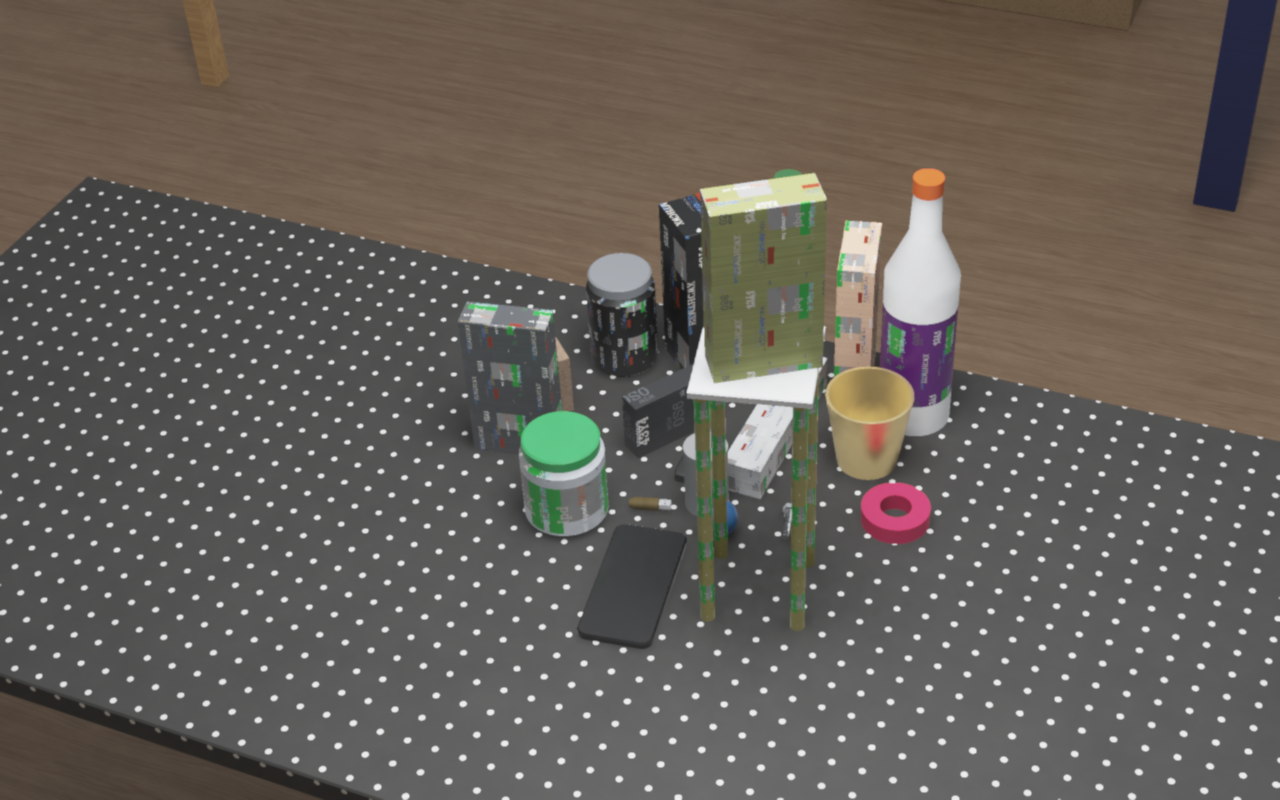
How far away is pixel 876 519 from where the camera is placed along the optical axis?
1.882m

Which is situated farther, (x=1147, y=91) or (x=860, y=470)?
(x=1147, y=91)

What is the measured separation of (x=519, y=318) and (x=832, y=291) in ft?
5.282

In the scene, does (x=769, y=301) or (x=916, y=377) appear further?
(x=916, y=377)

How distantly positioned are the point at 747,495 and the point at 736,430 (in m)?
0.102

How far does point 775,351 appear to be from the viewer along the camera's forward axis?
5.313 feet

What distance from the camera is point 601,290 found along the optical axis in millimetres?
2021

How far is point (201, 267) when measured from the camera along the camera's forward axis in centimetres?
228.6

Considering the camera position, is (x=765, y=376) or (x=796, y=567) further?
(x=796, y=567)

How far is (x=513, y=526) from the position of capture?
192.4cm

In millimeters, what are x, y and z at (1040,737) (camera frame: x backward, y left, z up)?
(-1691, -356, -300)

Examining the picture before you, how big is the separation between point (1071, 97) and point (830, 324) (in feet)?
2.969

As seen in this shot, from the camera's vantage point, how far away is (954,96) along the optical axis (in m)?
3.918

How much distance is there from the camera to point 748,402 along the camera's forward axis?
1.620 meters

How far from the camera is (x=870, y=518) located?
1883 mm

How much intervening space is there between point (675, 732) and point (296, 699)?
355 millimetres

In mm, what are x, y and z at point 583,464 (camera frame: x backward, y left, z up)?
(-1853, 55, -63)
